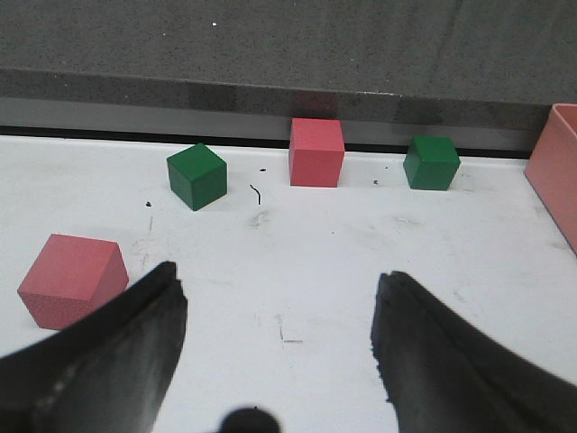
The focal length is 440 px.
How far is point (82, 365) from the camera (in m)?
0.069
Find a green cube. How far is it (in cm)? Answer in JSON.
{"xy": [196, 170], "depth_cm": 47.9}
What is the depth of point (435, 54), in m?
0.622
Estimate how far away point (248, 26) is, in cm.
63.0
